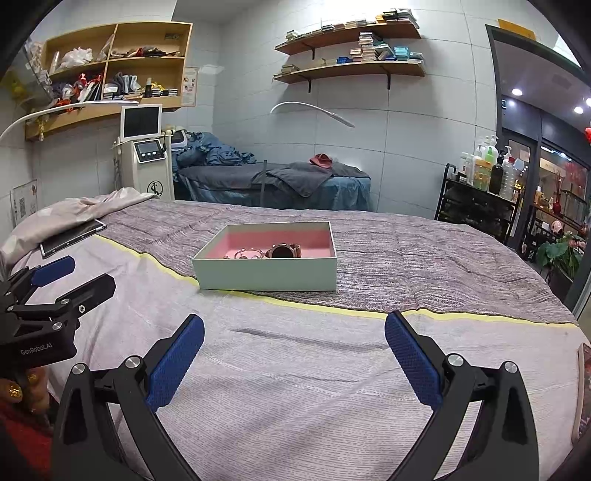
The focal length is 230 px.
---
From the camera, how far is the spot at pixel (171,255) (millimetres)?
392

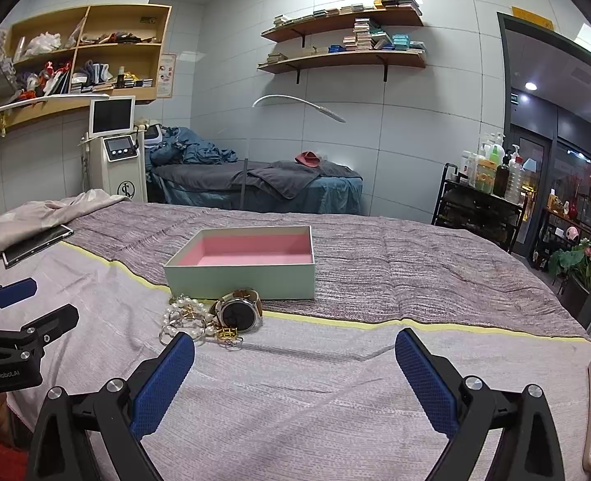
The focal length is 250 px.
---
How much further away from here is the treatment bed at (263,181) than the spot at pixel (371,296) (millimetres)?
768

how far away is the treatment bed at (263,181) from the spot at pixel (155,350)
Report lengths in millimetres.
943

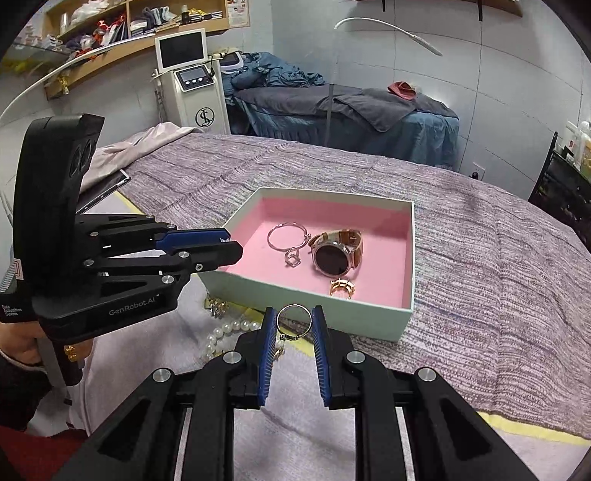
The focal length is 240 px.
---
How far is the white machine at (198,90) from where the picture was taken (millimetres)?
1153

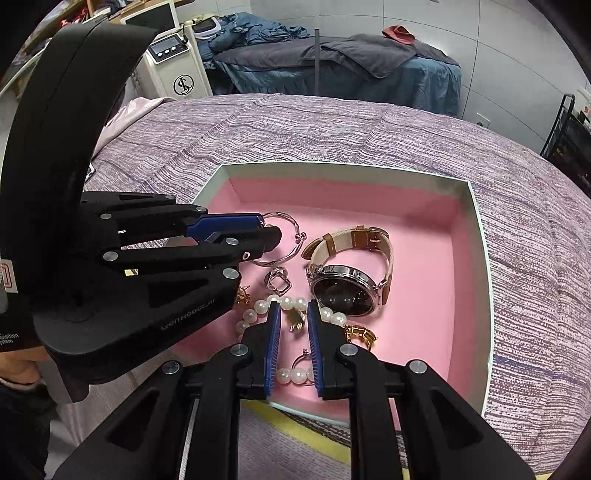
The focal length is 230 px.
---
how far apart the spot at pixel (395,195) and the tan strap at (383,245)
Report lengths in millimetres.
39

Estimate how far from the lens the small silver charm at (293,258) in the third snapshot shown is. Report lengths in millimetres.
268

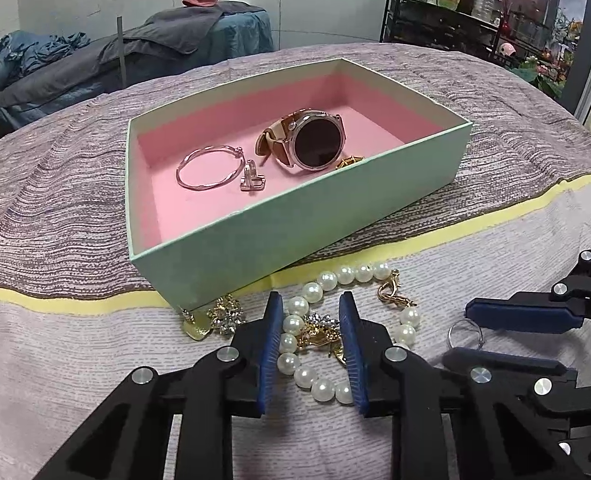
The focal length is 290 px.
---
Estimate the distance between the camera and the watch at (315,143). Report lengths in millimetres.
181

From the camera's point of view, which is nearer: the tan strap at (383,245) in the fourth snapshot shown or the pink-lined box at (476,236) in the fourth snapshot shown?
pink-lined box

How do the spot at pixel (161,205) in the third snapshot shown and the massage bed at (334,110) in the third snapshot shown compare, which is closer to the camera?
spot at pixel (161,205) in the third snapshot shown

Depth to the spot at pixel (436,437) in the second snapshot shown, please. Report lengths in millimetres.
117

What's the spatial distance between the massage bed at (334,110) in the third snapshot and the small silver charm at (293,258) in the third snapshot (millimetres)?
773

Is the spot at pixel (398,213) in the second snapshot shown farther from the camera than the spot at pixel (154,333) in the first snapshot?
yes

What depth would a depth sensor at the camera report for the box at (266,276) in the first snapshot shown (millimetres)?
291

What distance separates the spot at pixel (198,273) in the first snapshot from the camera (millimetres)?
299

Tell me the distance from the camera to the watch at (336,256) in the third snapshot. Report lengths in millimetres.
223

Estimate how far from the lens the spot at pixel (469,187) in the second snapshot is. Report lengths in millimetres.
741

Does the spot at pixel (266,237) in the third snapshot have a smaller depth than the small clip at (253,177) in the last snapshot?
no

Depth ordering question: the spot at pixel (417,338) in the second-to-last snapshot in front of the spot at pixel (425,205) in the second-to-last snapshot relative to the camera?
yes

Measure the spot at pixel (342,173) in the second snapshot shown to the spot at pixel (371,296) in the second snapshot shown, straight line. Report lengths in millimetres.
1055

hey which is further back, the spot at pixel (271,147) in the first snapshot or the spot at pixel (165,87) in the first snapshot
spot at pixel (271,147) in the first snapshot

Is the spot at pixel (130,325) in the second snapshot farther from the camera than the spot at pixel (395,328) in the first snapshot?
yes

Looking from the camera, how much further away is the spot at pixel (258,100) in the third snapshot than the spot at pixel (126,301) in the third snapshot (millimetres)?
1319

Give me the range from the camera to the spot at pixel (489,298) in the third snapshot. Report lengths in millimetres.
176

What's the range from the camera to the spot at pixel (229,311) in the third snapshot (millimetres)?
220

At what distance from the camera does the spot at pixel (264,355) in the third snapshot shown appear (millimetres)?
80

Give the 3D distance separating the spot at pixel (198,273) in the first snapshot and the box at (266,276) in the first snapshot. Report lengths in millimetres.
100

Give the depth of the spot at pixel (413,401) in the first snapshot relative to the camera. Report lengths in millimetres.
130

